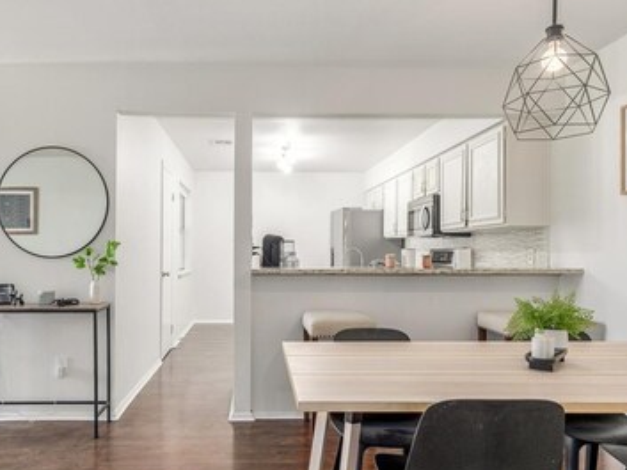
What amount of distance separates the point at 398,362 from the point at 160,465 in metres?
1.58

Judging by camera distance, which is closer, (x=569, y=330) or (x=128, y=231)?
(x=569, y=330)

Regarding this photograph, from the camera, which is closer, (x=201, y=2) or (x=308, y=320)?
(x=201, y=2)

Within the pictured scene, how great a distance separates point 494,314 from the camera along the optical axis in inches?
143

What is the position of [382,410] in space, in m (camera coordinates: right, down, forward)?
(0.19, 0.51, 1.51)

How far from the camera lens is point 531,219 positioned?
155 inches

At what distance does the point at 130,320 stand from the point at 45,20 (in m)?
2.24

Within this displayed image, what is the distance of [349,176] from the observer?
335 inches

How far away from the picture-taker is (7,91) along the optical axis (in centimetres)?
337

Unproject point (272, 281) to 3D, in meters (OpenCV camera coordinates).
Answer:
(-0.30, 0.33, 3.64)

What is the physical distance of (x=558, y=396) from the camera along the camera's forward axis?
1647 millimetres

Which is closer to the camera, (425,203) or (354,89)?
(354,89)

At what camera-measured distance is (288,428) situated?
3.43m

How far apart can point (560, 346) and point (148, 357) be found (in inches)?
143

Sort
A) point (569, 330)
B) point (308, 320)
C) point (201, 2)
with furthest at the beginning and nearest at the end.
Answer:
point (308, 320)
point (201, 2)
point (569, 330)

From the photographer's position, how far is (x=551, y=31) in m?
1.98

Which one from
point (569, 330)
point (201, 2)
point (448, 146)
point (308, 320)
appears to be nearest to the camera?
point (569, 330)

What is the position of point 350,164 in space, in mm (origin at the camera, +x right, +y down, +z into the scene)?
(507, -1032, 7704)

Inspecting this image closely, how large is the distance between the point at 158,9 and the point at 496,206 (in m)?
2.68

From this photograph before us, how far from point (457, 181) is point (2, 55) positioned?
11.9ft

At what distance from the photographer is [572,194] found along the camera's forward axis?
12.4 ft

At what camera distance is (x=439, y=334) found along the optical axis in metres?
3.76

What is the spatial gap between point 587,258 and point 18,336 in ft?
12.8
